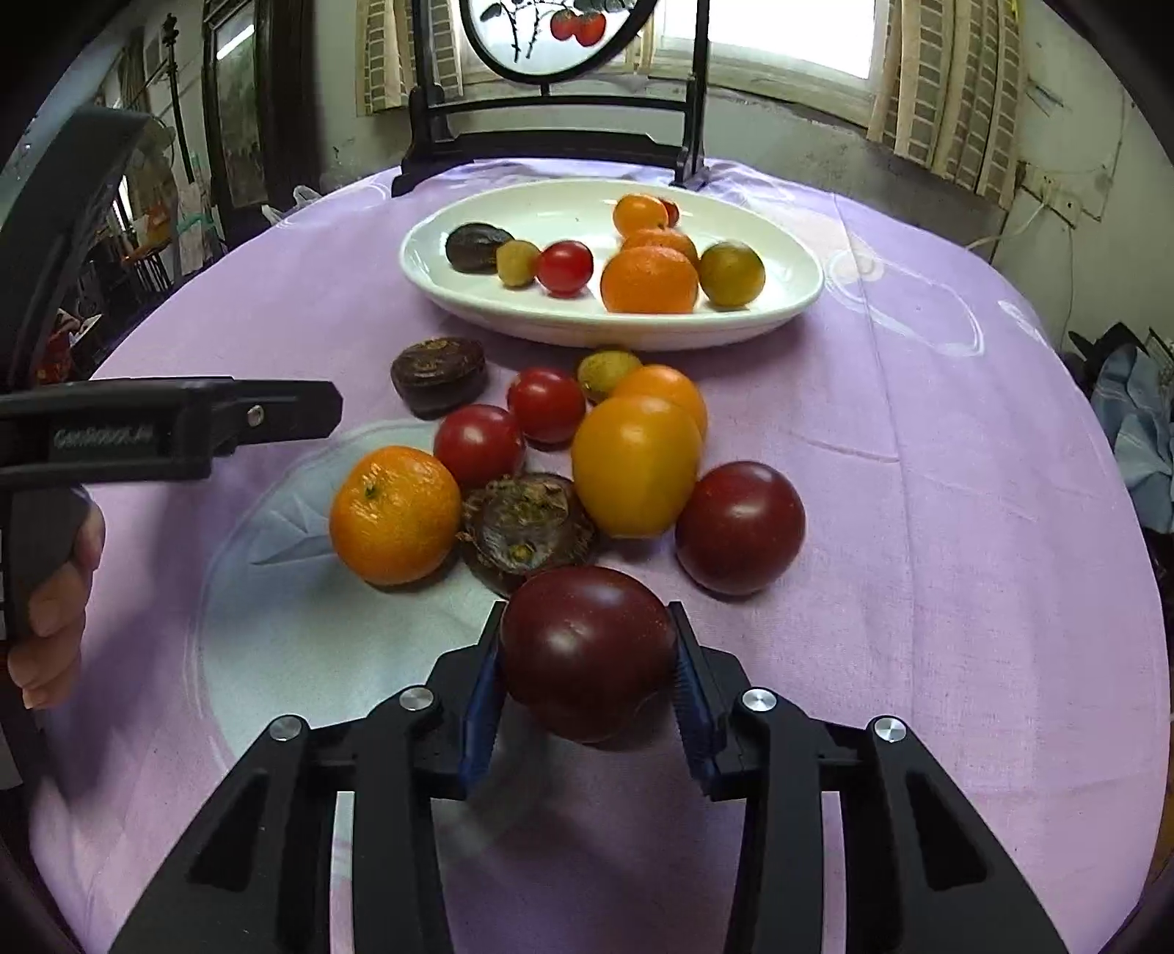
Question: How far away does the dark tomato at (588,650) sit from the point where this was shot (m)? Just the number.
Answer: 0.089

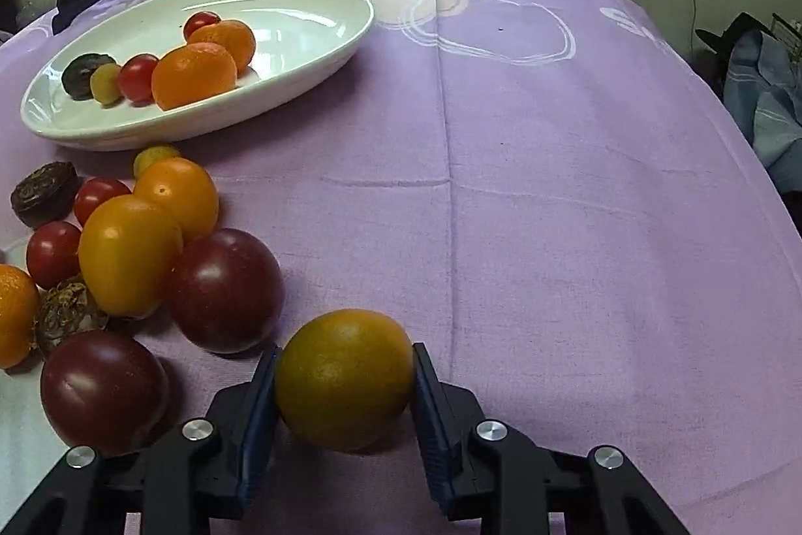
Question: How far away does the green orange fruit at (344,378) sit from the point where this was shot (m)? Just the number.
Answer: 0.092

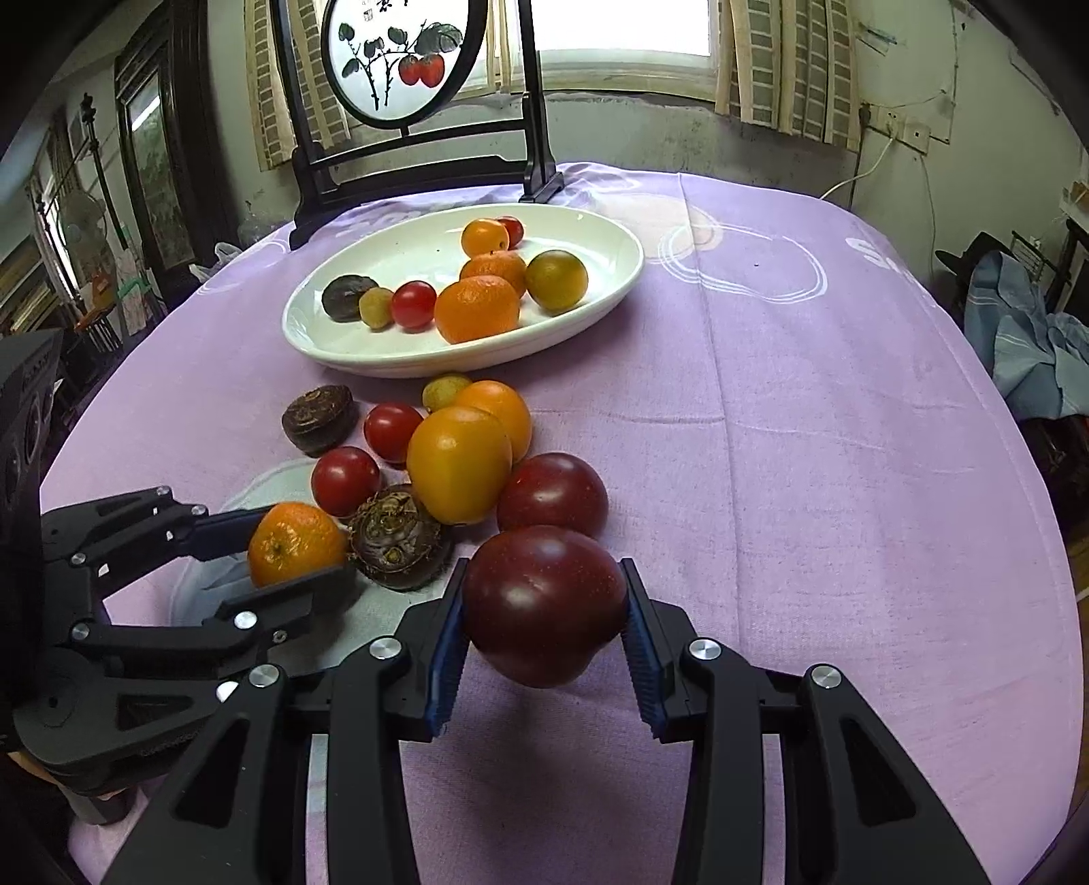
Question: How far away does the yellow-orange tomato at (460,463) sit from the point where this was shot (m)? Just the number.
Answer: 0.134

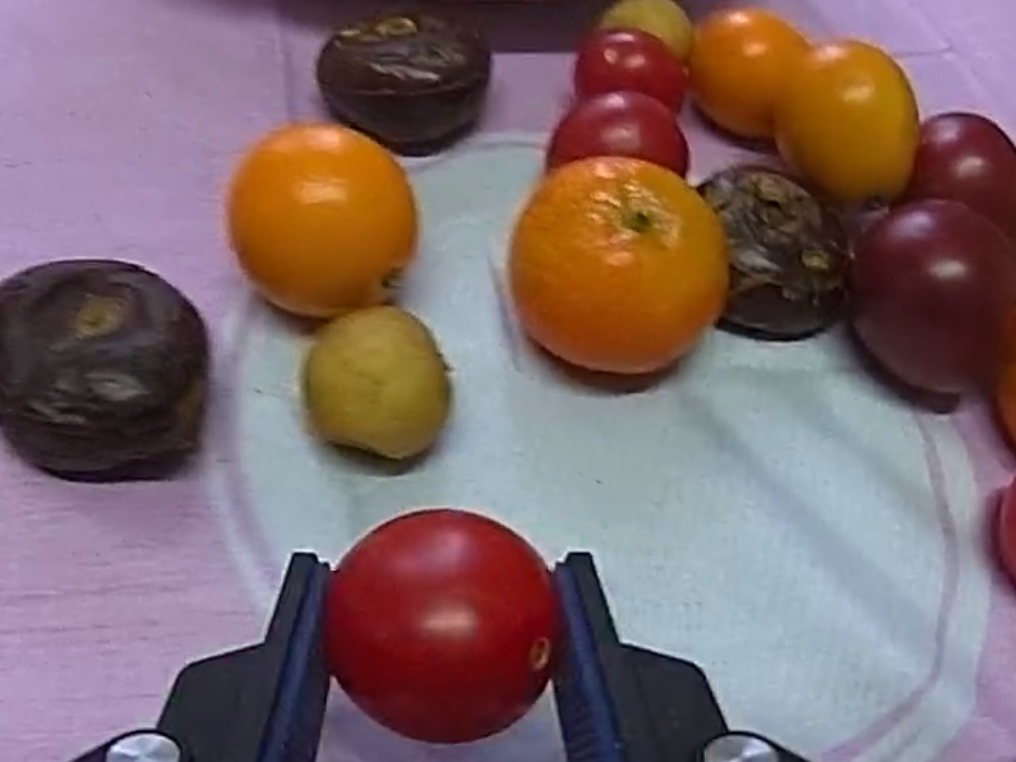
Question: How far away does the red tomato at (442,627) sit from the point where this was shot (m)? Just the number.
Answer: 0.106

